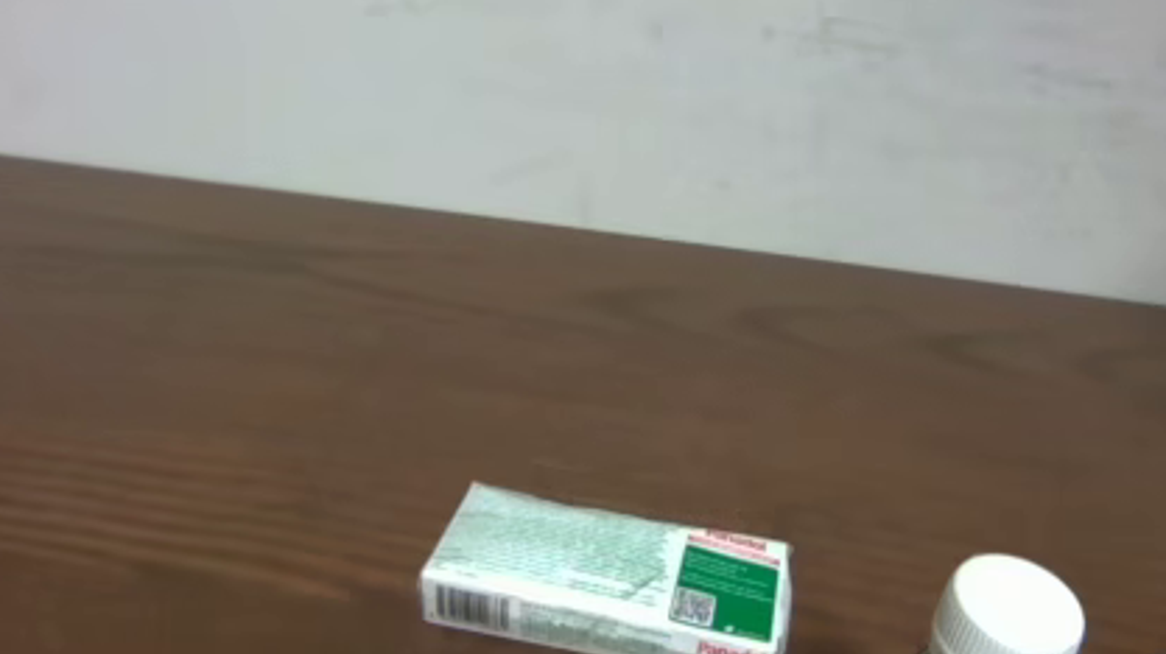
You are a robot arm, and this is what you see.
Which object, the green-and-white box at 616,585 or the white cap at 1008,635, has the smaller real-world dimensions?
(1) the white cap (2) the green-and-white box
(1) the white cap
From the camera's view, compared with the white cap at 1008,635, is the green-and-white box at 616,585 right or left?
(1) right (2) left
(2) left
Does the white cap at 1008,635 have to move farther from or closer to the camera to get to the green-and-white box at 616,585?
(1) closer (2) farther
(2) farther
